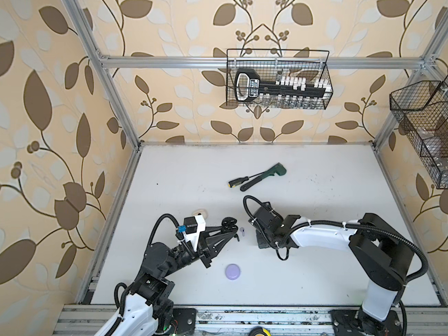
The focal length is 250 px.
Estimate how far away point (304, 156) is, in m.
1.217
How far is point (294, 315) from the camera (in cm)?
76.8
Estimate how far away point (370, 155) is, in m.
1.195
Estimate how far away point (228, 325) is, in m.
0.759
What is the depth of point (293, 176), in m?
1.106
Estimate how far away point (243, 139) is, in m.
1.249
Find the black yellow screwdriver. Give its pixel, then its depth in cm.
(233, 182), 105.2 cm
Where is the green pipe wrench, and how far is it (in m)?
(279, 169), 1.109 m
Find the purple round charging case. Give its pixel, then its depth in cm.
(232, 271), 84.7 cm
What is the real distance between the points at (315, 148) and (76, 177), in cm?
98.6
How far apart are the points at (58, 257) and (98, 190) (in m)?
0.271
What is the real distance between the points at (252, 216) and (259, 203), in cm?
10.4
